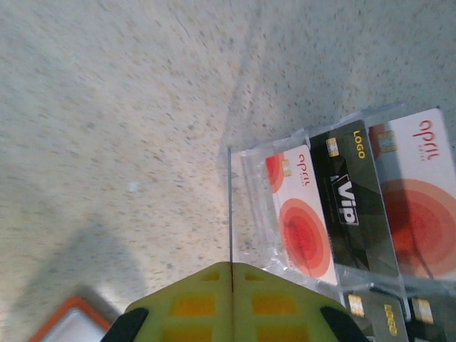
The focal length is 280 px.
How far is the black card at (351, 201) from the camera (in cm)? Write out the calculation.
True span: about 8.5 cm
Edge pixels: (335, 128), (367, 270)
Span in pixels = sqrt((367 - 335)^2 + (270 - 128)^2) = 146 px
Distance from the camera = focal length * true span / span in pixels = 280 * 8.5 / 146 = 16.3 cm
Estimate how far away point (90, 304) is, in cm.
22.9
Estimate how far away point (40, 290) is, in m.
0.228
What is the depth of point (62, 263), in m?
0.230
